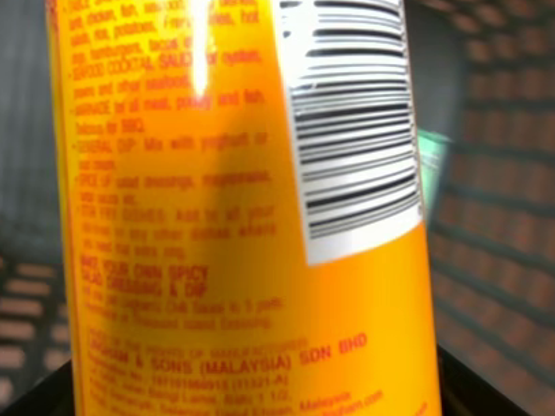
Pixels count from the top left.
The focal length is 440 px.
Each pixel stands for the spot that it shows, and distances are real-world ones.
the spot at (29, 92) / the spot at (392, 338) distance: 11.5 inches
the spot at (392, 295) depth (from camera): 2.5 inches
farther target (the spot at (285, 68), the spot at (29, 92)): The spot at (29, 92)
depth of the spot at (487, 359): 11.9 inches
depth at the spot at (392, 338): 2.4 inches
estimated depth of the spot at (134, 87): 2.1 inches
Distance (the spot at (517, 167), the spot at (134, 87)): 12.7 inches
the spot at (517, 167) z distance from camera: 12.5 inches
